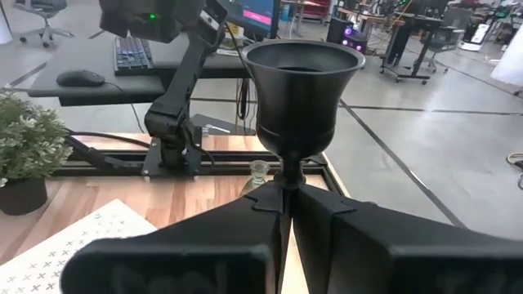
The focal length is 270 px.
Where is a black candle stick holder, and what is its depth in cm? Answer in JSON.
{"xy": [302, 82], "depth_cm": 7.3}
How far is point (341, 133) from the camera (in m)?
2.843
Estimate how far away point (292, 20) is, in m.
5.132
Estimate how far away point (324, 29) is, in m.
5.217
